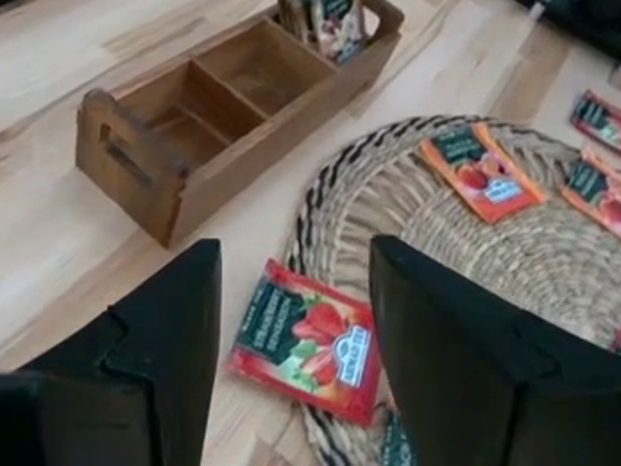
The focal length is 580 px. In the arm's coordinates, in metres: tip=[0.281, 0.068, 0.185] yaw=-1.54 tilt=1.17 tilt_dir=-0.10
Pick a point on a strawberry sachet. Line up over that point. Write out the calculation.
Strawberry sachet: at (305, 350)
Where the gripper would land: below the image
Error right in the image: about 0.068 m
Error up in the image: about 0.076 m
Image right, in the arm's axes = (cos(yaw), sin(yaw)) = (cos(-1.54), sin(-1.54)) = (0.031, -1.000)
Image up, in the arm's axes = (-sin(yaw), cos(yaw)) = (1.000, 0.031)
Move = error right * image right + error up * image up = 0.068 * (0.031, -1.000) + 0.076 * (1.000, 0.031) = (0.078, -0.066) m
Target = tip + move = (0.281, 0.068) + (0.078, -0.066) = (0.359, 0.002) m
Distance to move = sqrt(0.078^2 + (-0.066)^2) = 0.102 m
Lined up before the move (within 0.02 m)? 0.102 >= 0.02, so no
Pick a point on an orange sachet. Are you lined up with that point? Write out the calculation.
Orange sachet: at (464, 153)
Where the gripper would land: below the image
Error right in the image: about 0.198 m
Error up in the image: about 0.241 m
Image right, in the arm's axes = (cos(yaw), sin(yaw)) = (cos(-1.54), sin(-1.54)) = (0.031, -1.000)
Image up, in the arm's axes = (-sin(yaw), cos(yaw)) = (1.000, 0.031)
Move = error right * image right + error up * image up = 0.198 * (0.031, -1.000) + 0.241 * (1.000, 0.031) = (0.247, -0.191) m
Target = tip + move = (0.281, 0.068) + (0.247, -0.191) = (0.528, -0.123) m
Distance to move = sqrt(0.247^2 + (-0.191)^2) = 0.312 m
Lined up (within 0.02 m)? 0.312 >= 0.02, so no
